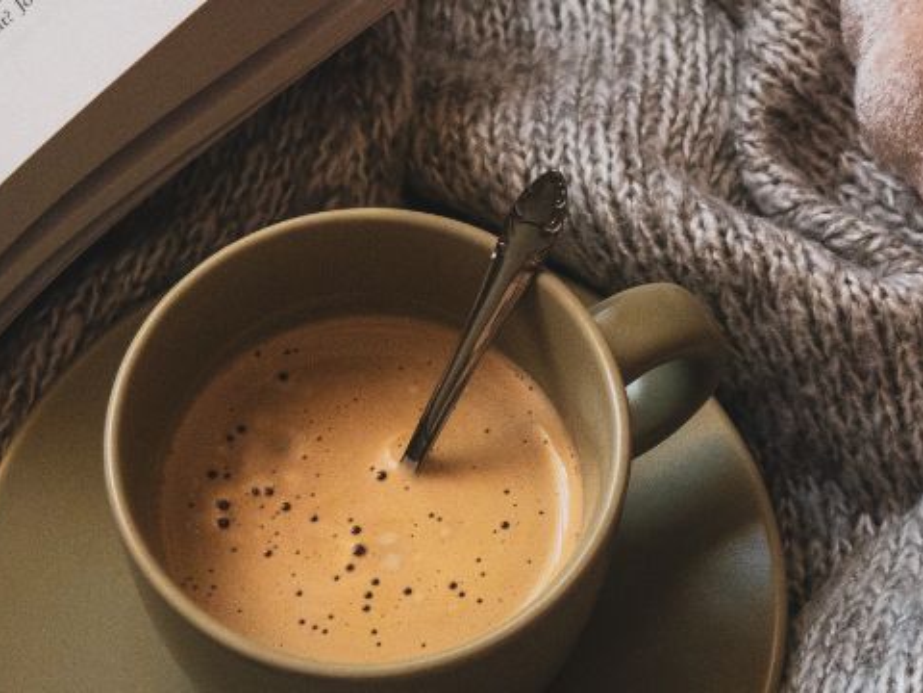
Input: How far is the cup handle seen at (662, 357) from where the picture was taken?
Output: roughly 44.1 cm
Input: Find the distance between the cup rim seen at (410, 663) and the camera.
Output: roughly 41.1 cm
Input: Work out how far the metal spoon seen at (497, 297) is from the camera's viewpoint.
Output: roughly 45.3 cm
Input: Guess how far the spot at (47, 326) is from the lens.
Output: roughly 50.7 cm
